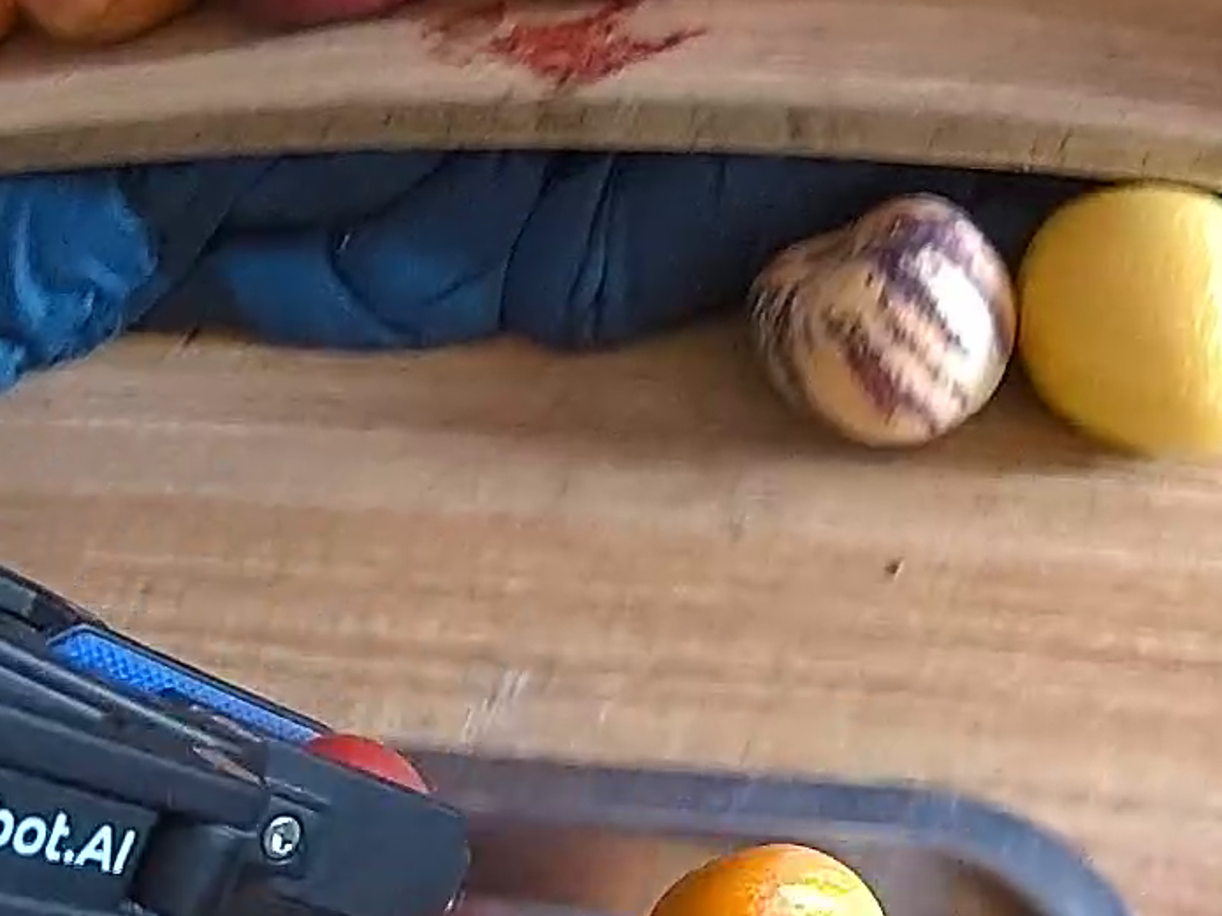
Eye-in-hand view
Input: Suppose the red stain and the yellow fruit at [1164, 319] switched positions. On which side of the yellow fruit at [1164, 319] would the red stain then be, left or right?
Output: right
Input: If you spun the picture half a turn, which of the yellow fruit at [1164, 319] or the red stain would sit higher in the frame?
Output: the yellow fruit
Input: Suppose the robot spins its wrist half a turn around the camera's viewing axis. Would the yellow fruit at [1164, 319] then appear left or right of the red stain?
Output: left
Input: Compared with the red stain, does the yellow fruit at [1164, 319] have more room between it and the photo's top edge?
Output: yes
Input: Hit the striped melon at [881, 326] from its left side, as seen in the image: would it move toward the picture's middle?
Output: no
